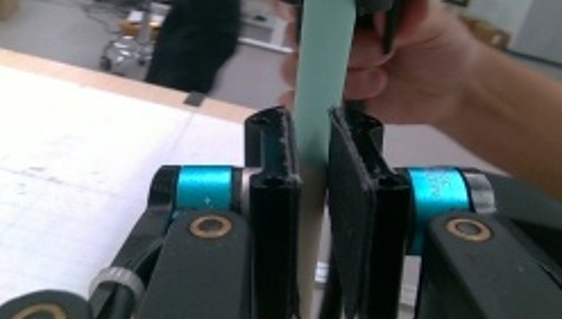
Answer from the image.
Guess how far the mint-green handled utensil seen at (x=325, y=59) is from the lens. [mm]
110 mm

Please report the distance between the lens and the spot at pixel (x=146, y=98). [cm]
56.9 cm

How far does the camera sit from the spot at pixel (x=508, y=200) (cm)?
41.0 cm

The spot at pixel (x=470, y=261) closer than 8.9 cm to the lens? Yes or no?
Yes

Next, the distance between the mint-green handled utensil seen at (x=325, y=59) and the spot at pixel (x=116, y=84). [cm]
52.5 cm

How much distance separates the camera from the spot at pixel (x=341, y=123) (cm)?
9.9 cm

